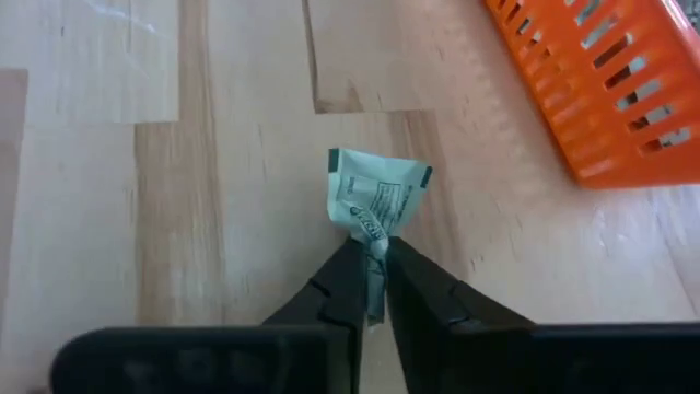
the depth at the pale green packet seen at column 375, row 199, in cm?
It's about 10.6 cm away.
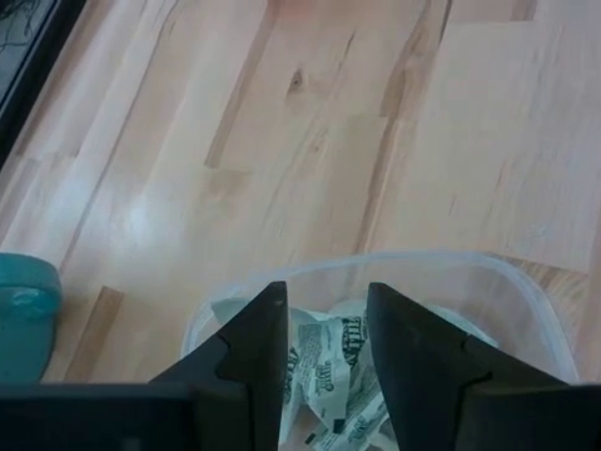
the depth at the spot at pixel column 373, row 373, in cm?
It's about 17.9 cm away.
